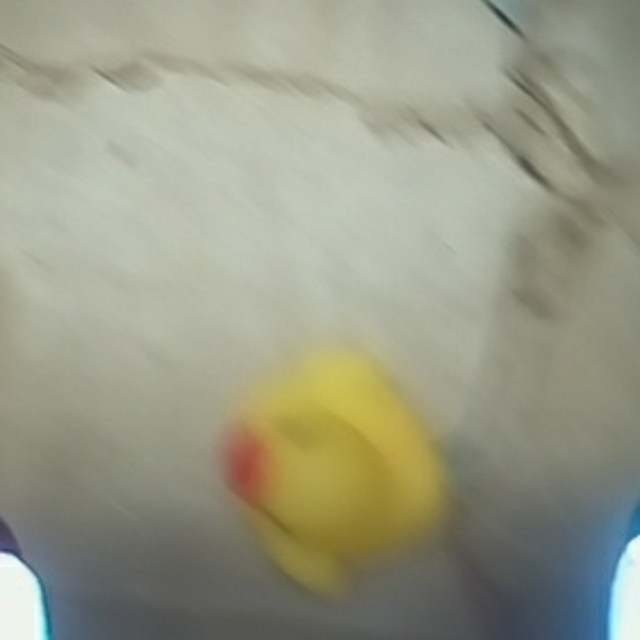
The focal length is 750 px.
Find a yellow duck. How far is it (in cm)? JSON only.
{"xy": [333, 468], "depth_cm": 10.6}
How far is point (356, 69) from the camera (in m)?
0.130
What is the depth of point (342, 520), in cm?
10.7
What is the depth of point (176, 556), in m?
0.126
